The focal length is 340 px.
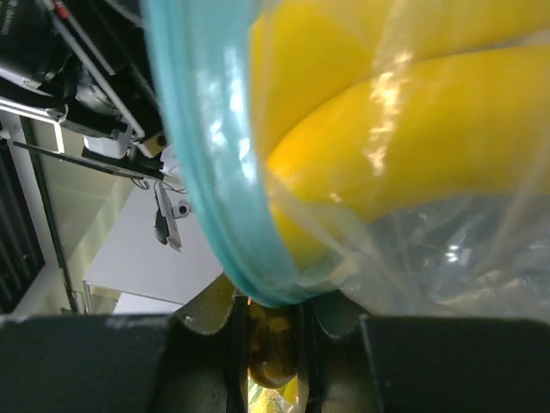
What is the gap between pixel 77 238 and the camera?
3601 millimetres

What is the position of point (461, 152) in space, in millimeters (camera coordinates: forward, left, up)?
(79, -43, 14)

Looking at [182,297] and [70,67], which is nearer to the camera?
[70,67]

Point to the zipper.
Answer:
(198, 173)

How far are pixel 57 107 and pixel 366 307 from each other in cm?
29.6

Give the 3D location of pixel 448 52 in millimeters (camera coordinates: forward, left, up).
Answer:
(73, -37, 35)

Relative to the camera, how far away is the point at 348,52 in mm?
78

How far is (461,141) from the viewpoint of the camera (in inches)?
3.04

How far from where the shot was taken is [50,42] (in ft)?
0.675

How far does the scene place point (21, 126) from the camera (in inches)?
116.41

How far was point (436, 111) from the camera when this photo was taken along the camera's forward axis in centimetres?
7.5

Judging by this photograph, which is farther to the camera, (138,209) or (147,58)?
(138,209)

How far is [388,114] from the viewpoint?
0.248 feet

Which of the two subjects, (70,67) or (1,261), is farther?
(1,261)

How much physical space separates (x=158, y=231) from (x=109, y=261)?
173.6cm

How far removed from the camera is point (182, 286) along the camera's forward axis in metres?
2.347
